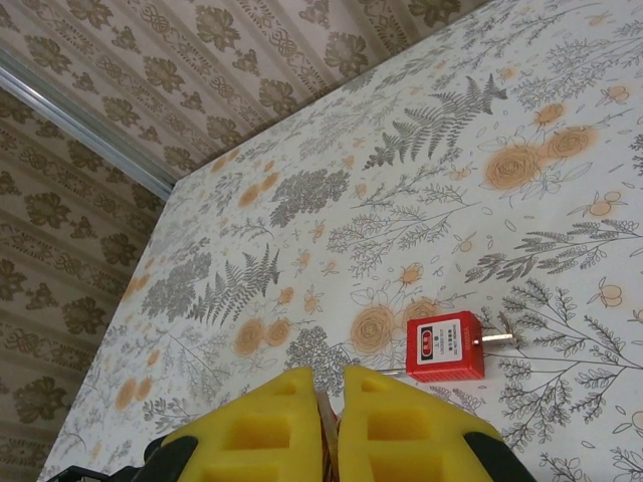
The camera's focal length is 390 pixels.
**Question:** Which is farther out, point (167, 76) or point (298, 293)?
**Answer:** Point (167, 76), it's more distant.

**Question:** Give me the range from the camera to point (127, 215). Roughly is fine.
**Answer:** 79 cm or so.

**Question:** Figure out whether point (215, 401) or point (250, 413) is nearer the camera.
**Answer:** It's point (250, 413).

